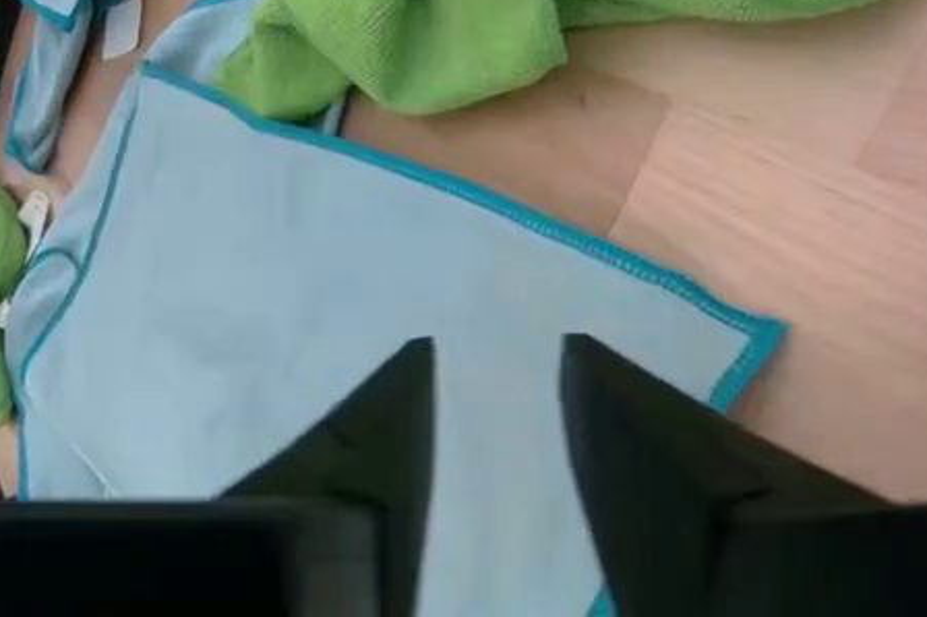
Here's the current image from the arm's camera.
Pushed sideways the long way to the frame's border, which border does the small white tag seen at (127, 13) hit, left or right?
=> Right
Judging by the camera image, is 'the gripper is not to the right of the small white tag seen at (127, 13)' true or false?
=> False
If the blue cloth seen at (259, 251) must leave the photo by the nearest side, which way does it travel, right or left?
=> Left
